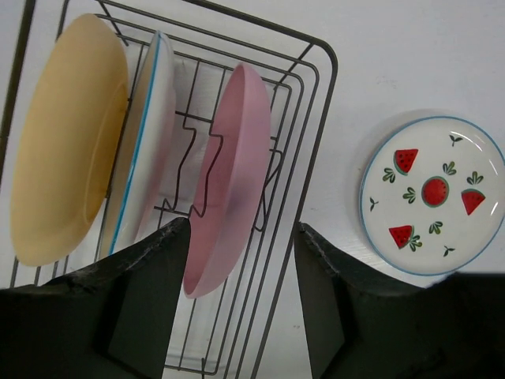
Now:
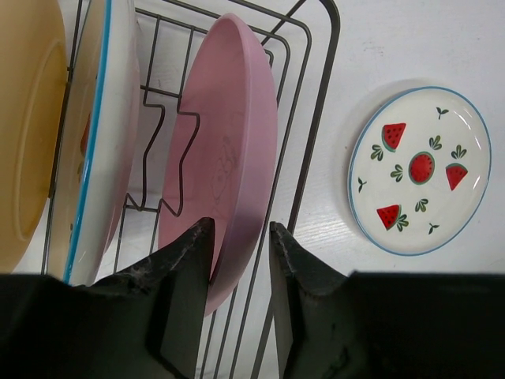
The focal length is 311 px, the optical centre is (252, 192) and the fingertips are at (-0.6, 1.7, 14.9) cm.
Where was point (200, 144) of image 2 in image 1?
[225, 162]
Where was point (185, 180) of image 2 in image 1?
[210, 189]
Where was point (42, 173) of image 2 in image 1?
[103, 177]
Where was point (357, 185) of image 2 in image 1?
[368, 205]
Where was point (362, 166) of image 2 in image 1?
[374, 187]
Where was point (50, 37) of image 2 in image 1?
[117, 79]
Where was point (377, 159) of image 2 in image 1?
[389, 181]
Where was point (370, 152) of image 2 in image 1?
[382, 175]
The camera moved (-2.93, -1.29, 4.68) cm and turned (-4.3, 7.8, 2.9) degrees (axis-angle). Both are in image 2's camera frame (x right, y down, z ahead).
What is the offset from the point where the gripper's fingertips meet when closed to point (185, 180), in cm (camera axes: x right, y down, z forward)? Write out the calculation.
Same point in image 1: (210, 189)
Lens distortion: small
Corrected for the turn = (210, 189) rotated by (4.3, -7.8, -2.9) degrees = (165, 168)
Parallax in x = 165 − 185 = -20 px
Pixels from centre = 165 − 252 = -87 px
Depth = (focal length × move right − pixels from centre × move ahead) ÷ parallax = (311 × (-2.93) − (-87) × 4.68) ÷ (-20) = (-911.23 − (-407.16)) ÷ (-20) = -504.07 ÷ (-20) = 25.2 cm
Right of the camera = (x − centre x) × depth ÷ focal length = (185 − 252) × 25.2 ÷ 311 = -5.4 cm
Down from the camera = (y − centre y) × depth ÷ focal length = (180 − 192) × 25.2 ÷ 311 = -1.0 cm
Offset = (right, down, depth) − fingertips = (-5.4, -1.0, 25.2) − (-0.6, 1.7, 14.9) = (-4.8, -2.7, 10.3) cm
If I closed now, would that point be between the fingertips? no
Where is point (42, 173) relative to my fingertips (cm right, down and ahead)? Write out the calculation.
Same point in image 1: (103, 177)
Lens distortion: small
Corrected for the turn = (103, 177) rotated by (4.3, -7.8, -2.9) degrees = (45, 161)
Parallax in y = 161 − 173 = -12 px
Pixels from centre = 161 − 192 = -31 px
Depth = (focal length × move down − pixels from centre × move ahead) ÷ parallax = (311 × (-1.29) − (-31) × 4.68) ÷ (-12) = (-401.19 − (-145.08)) ÷ (-12) = -256.11 ÷ (-12) = 21.3 cm
Right of the camera ≈ -14.6 cm
Down from the camera ≈ -1.3 cm
Offset = (right, down, depth) − fingertips = (-14.6, -1.3, 21.3) − (-0.6, 1.7, 14.9) = (-14.0, -3.0, 6.4) cm
If I closed now, would that point be between the fingertips? no
